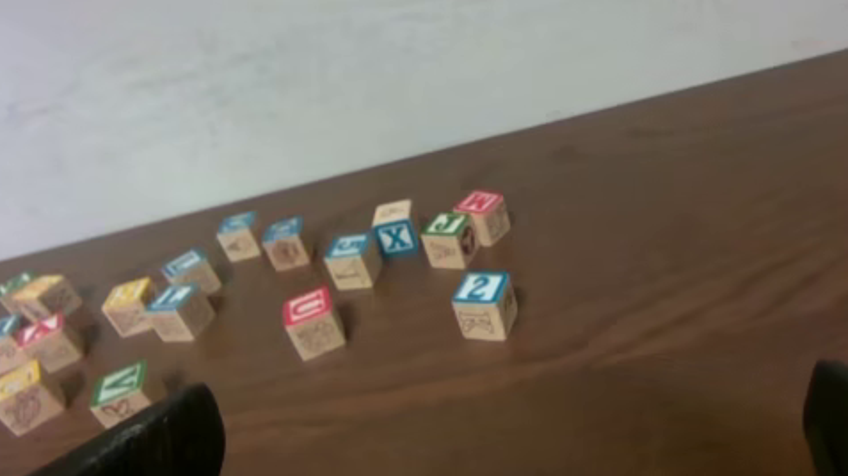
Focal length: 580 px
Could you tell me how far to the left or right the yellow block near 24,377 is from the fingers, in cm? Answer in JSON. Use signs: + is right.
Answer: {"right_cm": -31.4}
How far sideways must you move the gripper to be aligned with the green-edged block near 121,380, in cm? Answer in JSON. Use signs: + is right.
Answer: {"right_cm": -23.3}
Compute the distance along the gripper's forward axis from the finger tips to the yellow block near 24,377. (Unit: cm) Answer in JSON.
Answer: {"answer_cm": 22.4}
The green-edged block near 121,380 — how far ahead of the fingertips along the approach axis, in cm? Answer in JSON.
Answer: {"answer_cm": 20.5}
